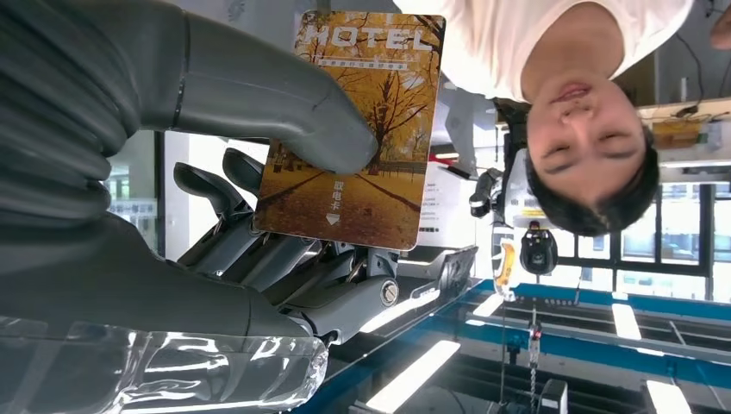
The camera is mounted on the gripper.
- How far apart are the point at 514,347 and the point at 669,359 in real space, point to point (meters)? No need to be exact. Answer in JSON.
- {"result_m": 1.3}
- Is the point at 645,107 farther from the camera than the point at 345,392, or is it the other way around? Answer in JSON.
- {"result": "point at 345,392"}
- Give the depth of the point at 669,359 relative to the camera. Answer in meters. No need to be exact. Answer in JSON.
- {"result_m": 3.1}
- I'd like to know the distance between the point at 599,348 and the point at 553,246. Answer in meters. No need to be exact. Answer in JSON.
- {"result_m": 2.3}
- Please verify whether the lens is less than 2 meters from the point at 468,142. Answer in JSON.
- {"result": false}
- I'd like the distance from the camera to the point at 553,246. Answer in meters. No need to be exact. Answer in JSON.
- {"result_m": 1.8}
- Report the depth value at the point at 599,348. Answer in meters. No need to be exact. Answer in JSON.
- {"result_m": 3.4}
